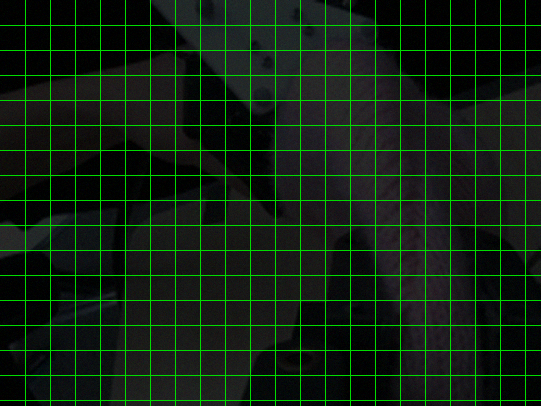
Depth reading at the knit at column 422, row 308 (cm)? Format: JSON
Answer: {"estimate_cm": 7.9}
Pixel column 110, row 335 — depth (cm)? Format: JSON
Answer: {"estimate_cm": 138.1}
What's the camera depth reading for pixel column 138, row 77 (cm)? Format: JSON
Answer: {"estimate_cm": 30.8}
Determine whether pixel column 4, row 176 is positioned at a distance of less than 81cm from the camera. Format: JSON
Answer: {"estimate": true}
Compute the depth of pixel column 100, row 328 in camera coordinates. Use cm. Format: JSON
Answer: {"estimate_cm": 141.3}
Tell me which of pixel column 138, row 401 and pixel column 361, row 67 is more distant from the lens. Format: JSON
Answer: {"estimate": "pixel column 138, row 401"}
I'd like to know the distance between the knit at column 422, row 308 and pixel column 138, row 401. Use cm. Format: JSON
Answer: {"estimate_cm": 36.7}
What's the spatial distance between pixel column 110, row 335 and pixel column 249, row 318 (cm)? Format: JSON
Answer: {"estimate_cm": 105.8}
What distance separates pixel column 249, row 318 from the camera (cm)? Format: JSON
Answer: {"estimate_cm": 41.4}
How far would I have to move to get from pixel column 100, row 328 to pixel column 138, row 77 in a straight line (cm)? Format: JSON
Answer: {"estimate_cm": 121.4}
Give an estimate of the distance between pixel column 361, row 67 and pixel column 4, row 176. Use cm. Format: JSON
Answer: {"estimate_cm": 33.2}
